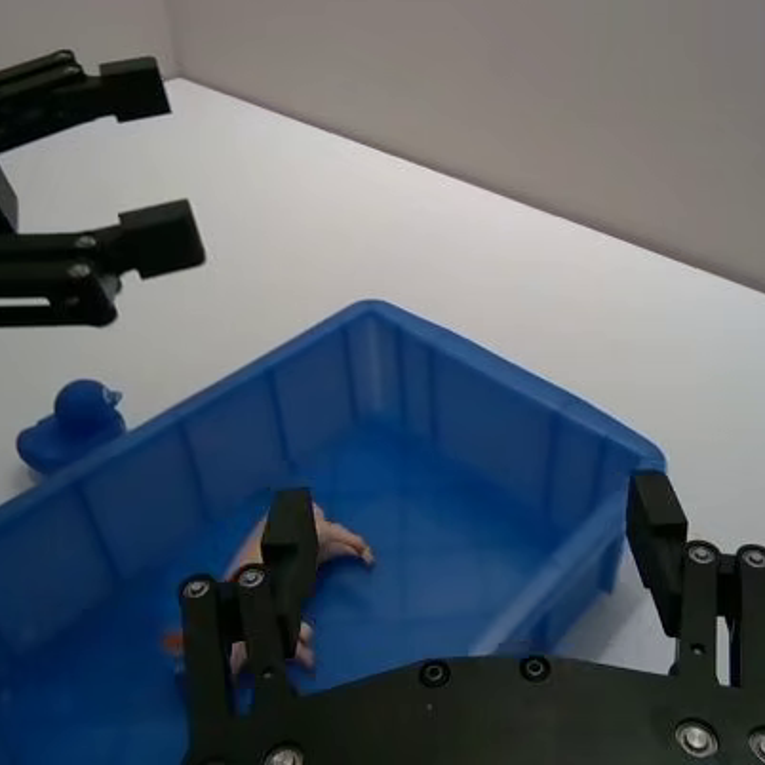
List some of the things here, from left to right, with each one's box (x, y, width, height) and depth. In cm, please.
- blue rubber duck: [17, 379, 109, 97]; 37.8 cm
- pink toy figure: [162, 504, 213, 172]; 33.0 cm

